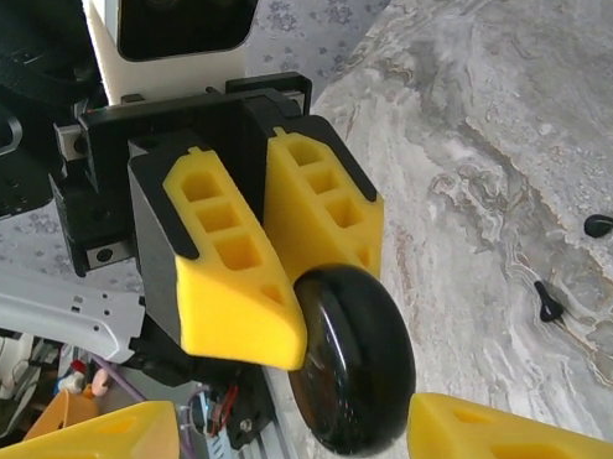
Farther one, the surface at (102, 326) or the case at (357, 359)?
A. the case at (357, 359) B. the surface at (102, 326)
B
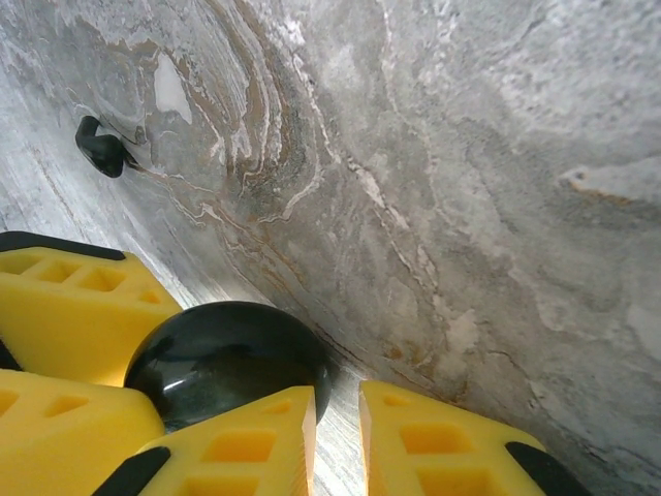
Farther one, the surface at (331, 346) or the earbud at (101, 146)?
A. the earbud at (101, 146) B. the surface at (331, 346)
A
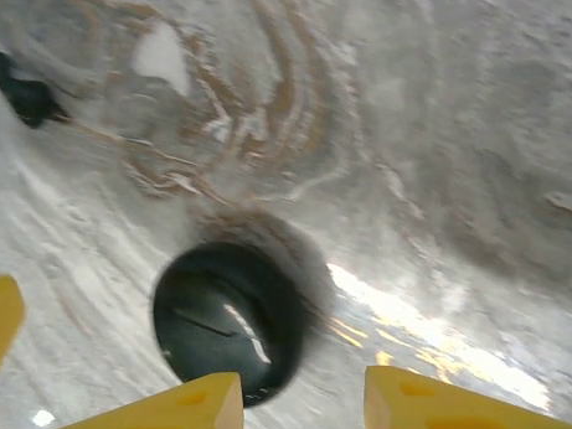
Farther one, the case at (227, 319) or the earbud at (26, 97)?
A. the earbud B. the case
A
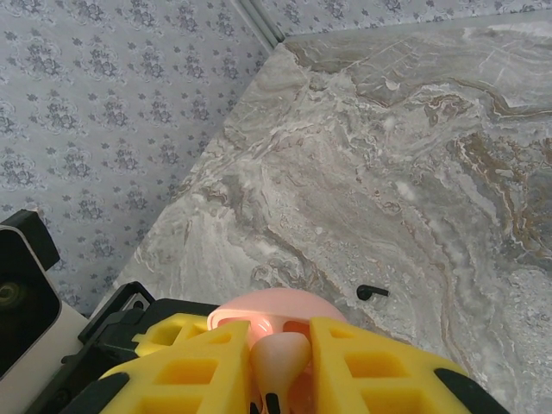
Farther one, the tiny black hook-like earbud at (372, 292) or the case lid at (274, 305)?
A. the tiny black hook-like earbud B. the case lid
A
